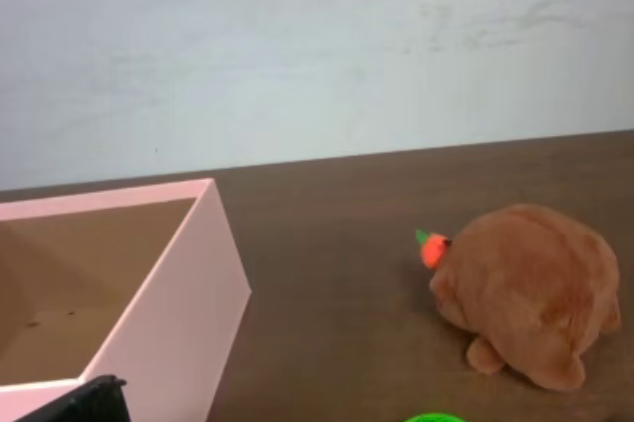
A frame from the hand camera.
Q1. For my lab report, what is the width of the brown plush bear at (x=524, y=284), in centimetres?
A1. ~10.0 centimetres

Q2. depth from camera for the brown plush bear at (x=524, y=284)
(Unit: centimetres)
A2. ~28.2 centimetres

